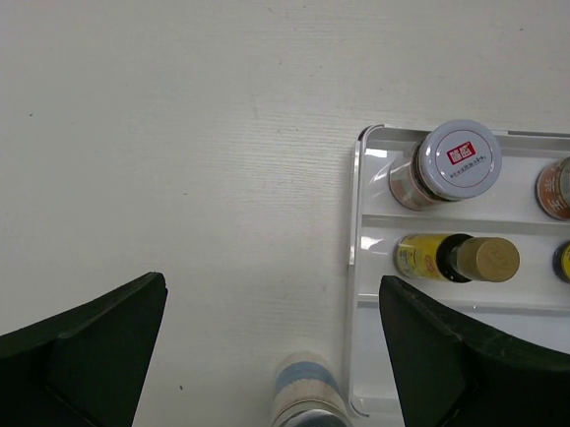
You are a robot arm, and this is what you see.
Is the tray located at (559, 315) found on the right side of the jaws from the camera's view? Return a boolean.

true

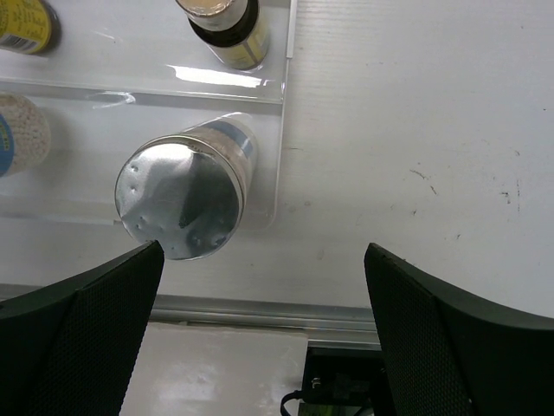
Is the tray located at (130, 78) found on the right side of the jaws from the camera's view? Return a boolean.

false

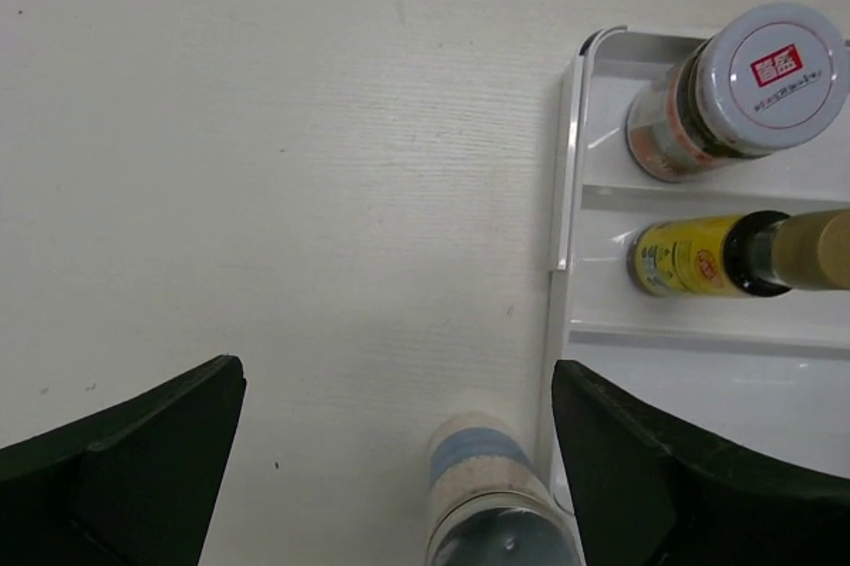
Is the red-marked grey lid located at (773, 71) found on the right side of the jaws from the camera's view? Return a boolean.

true

